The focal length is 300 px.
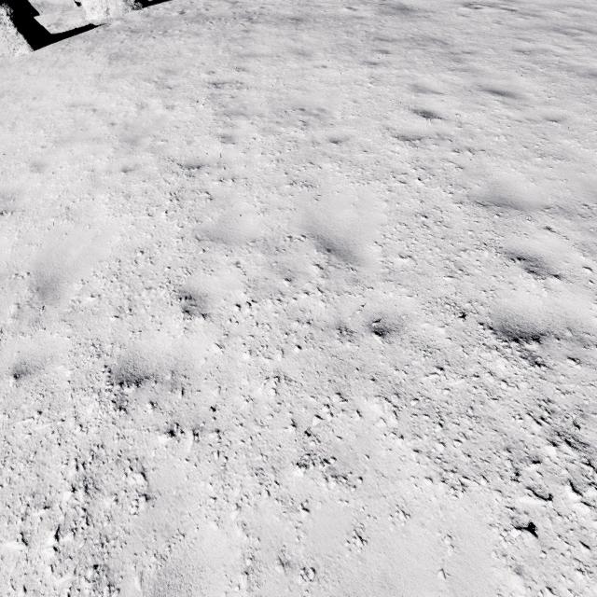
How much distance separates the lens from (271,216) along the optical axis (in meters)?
4.60

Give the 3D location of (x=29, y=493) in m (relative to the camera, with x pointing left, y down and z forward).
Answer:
(2.44, 1.77, 2.70)

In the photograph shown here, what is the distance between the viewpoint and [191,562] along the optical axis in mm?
2281

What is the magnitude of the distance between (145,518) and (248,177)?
16.0 feet

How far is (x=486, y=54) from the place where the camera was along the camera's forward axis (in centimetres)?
803

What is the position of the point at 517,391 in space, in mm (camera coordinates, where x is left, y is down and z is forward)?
(-2012, 854, 2746)

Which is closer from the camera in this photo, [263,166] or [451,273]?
[451,273]

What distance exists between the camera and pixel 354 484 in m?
2.45

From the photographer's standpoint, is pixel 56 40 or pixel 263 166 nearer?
pixel 263 166

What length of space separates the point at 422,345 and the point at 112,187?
6.00m

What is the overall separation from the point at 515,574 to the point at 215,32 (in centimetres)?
1615

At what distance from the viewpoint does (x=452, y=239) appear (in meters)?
3.95

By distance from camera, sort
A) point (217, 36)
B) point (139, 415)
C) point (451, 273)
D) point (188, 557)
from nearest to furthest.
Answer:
point (188, 557) < point (139, 415) < point (451, 273) < point (217, 36)

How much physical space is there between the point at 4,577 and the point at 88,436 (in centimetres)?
107

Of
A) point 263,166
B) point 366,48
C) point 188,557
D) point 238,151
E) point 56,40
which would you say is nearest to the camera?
point 188,557

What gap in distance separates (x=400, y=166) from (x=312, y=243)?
2.31m

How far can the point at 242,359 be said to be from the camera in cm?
322

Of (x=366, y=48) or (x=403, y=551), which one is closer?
(x=403, y=551)

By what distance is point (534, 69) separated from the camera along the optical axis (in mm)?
7238

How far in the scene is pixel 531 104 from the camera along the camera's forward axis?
613cm

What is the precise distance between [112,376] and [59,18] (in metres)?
27.1

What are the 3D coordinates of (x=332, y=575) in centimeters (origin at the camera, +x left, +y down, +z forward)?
(-25, 199, 215)

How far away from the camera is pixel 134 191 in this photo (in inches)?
214
